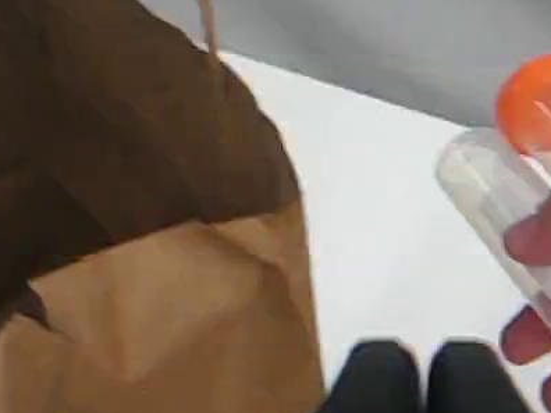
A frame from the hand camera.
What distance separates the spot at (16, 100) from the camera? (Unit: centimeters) 50.1 cm
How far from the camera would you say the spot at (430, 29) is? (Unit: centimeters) 148.4 cm
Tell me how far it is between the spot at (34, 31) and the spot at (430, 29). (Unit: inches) 41.8 in
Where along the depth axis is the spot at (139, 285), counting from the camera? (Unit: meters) 0.336 m
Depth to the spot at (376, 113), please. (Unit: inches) 29.1 in
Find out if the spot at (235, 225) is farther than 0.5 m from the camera no
